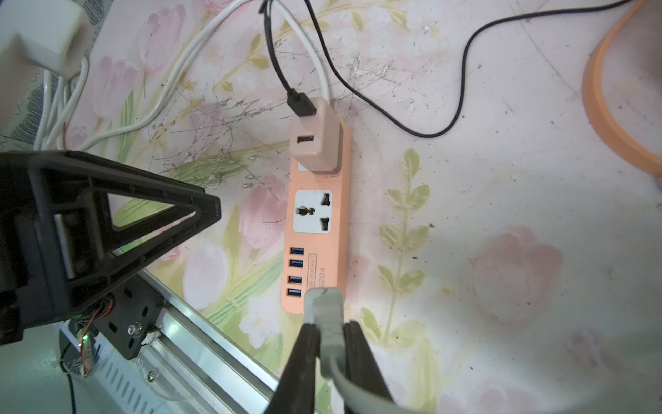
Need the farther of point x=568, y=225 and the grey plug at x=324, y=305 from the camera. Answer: point x=568, y=225
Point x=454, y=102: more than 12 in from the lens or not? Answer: no
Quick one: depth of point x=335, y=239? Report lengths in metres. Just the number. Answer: 0.188
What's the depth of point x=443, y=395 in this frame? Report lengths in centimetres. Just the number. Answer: 17.6
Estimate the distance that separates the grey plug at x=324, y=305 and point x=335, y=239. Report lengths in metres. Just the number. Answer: 0.088
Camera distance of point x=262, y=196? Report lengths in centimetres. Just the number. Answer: 24.9
